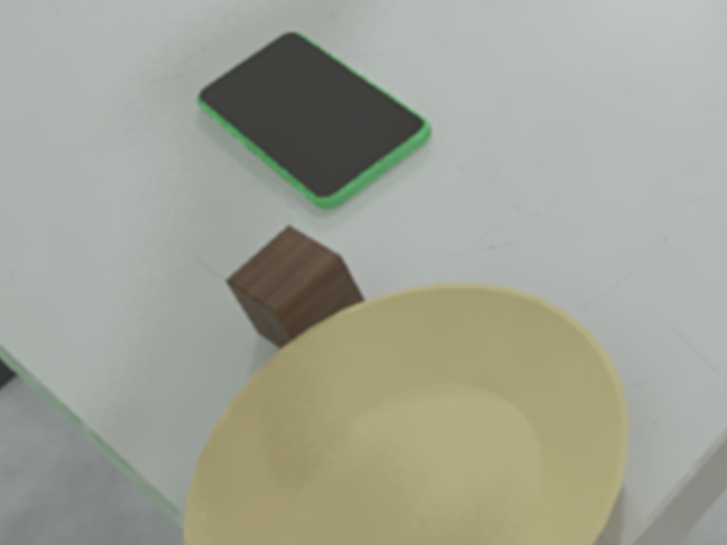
Measured from the camera, the plate seen at x=407, y=480 is 23 inches away.
The estimated distance from pixel x=544, y=14 to the plate seen at x=407, y=480 is 12 inches.
The picture puts pixel x=441, y=434 at a depth of 23 inches.
Between pixel x=496, y=321 and pixel x=544, y=14, the one closer to the camera is pixel x=496, y=321.
The camera depth at pixel x=478, y=294 is 24 inches.
distance from pixel x=441, y=434 to the phone seen at x=314, y=119 is roughly 9 inches
